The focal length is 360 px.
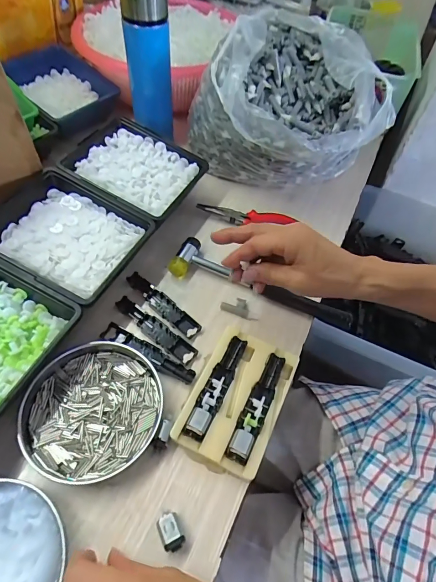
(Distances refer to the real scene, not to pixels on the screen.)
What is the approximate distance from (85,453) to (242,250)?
9.82 inches

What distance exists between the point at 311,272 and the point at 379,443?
0.223 meters

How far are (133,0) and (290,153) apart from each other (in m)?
0.284

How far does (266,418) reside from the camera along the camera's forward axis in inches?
14.10

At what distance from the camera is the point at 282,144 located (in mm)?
456

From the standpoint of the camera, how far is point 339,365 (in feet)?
2.011

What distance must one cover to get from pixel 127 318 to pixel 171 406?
0.123 metres

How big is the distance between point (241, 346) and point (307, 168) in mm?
282

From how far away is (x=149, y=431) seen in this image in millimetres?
358

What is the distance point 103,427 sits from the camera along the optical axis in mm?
357

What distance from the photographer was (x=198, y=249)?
48.8 centimetres

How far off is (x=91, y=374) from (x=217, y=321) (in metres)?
0.156

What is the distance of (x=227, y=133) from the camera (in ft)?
1.660

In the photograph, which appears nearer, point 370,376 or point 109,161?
point 109,161

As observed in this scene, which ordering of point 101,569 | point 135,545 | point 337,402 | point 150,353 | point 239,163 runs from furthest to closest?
point 239,163, point 337,402, point 150,353, point 135,545, point 101,569

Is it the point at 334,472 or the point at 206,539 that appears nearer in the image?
the point at 206,539

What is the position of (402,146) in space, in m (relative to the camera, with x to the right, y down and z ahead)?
(0.334, -0.261, 0.653)

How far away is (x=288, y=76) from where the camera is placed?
53.0cm

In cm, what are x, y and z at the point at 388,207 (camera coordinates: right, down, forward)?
(34.6, -16.8, 73.2)

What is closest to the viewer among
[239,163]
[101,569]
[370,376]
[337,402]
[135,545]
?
[101,569]

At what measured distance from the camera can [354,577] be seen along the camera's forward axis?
1.140ft

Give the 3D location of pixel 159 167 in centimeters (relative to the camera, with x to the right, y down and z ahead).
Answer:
(-8.5, -18.0, 52.8)

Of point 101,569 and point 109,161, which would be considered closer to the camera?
point 101,569
